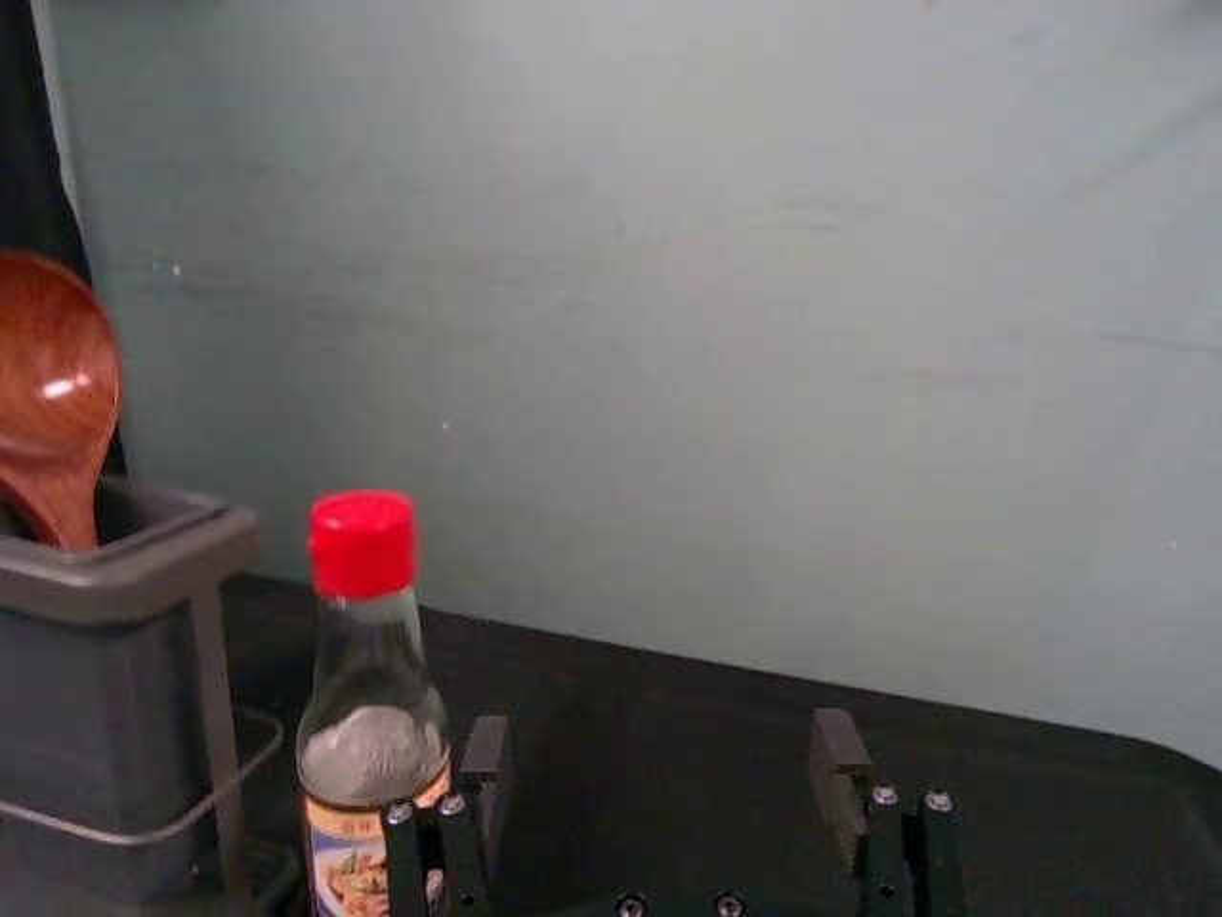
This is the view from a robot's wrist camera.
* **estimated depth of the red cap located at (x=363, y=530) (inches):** 8.1
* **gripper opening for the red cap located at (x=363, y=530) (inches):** 1.1
